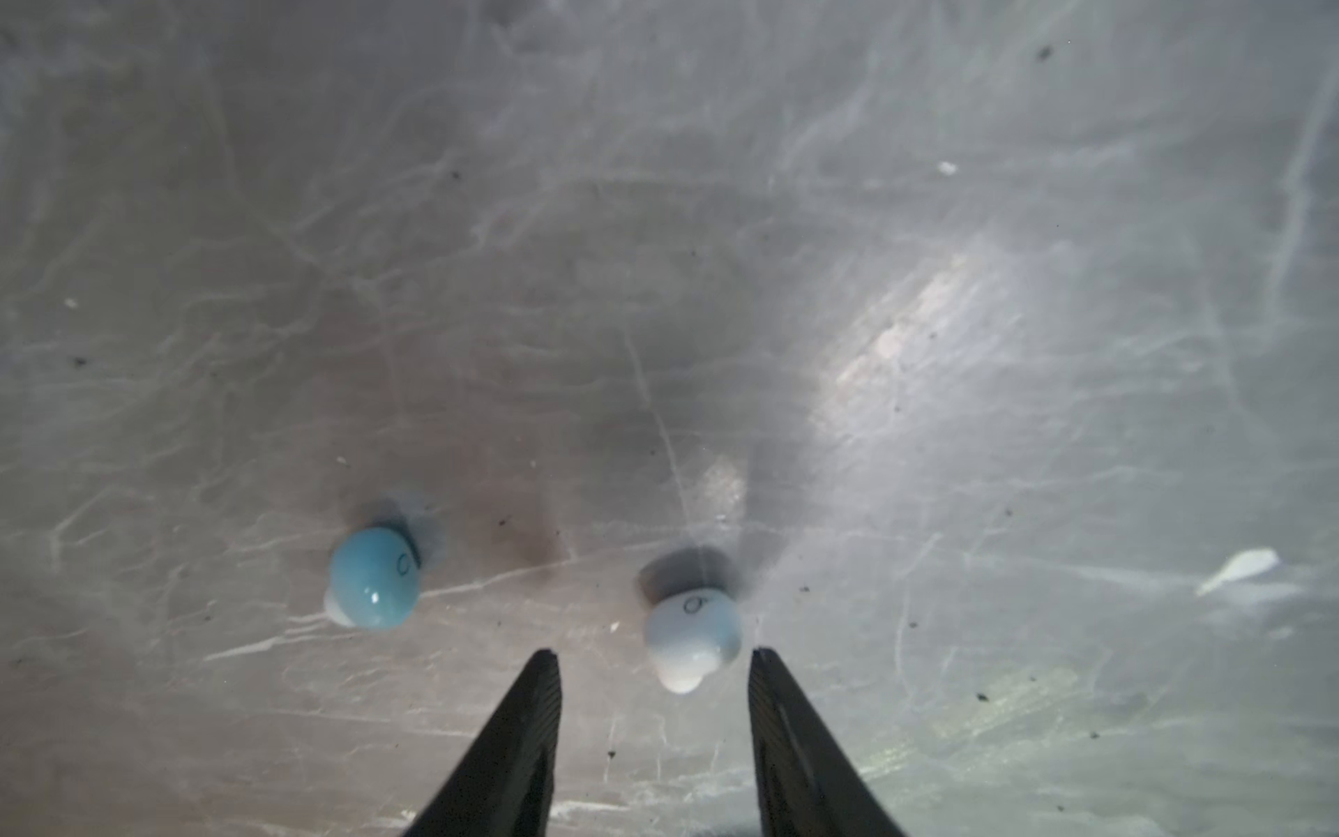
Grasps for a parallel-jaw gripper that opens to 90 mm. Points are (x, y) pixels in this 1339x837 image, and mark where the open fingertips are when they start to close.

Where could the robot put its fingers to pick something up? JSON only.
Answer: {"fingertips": [[323, 557], [466, 559]]}

